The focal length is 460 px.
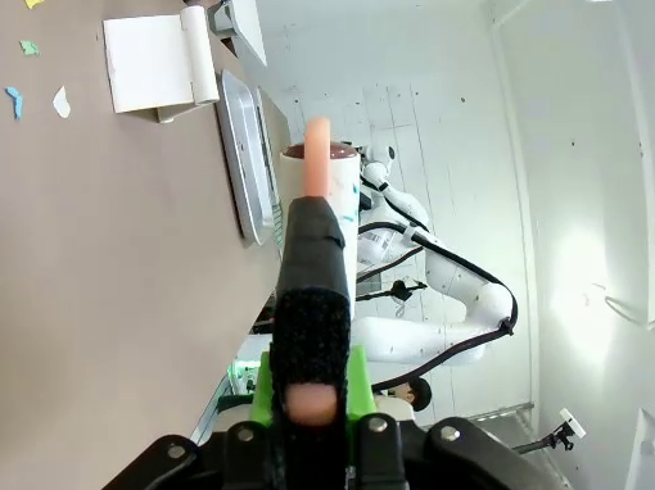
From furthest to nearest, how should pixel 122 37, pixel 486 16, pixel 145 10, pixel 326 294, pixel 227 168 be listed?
pixel 486 16 > pixel 227 168 > pixel 145 10 > pixel 122 37 > pixel 326 294

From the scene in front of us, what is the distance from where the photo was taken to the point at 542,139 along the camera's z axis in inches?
138.56

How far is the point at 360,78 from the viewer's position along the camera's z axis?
4346mm

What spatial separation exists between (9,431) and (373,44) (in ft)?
15.183

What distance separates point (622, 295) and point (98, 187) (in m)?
3.103

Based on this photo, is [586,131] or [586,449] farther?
[586,449]

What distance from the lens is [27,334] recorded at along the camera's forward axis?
9.72 inches

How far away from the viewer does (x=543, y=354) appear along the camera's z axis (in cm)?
406.4

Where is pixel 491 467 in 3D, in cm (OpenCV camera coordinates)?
(3.5, 4.7, 8.6)

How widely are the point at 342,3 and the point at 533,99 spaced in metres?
2.038

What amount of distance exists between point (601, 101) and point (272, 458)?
315.1 centimetres

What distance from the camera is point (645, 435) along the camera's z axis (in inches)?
90.52

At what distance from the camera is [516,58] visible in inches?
144.69

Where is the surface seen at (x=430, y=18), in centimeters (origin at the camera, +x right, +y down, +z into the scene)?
(103.8, -225.9, 417.9)

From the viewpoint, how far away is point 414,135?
14.230ft

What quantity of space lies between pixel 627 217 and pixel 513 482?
2988 mm

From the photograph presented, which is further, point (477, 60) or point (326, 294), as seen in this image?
point (477, 60)

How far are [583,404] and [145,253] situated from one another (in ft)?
12.430

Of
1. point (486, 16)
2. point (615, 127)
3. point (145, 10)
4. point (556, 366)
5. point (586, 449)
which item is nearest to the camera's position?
point (145, 10)

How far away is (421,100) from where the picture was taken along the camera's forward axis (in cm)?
428.8

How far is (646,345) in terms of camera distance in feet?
7.626

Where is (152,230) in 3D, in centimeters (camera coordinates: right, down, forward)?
(-19.0, -1.7, 47.9)
